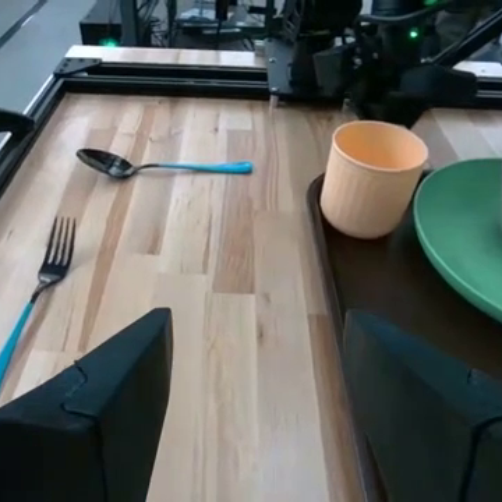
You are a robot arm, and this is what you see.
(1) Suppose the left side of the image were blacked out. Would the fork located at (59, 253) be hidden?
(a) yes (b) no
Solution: a
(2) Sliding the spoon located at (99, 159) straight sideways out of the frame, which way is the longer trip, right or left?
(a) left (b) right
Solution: b
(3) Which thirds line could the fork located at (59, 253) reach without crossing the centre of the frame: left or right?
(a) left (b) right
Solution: a
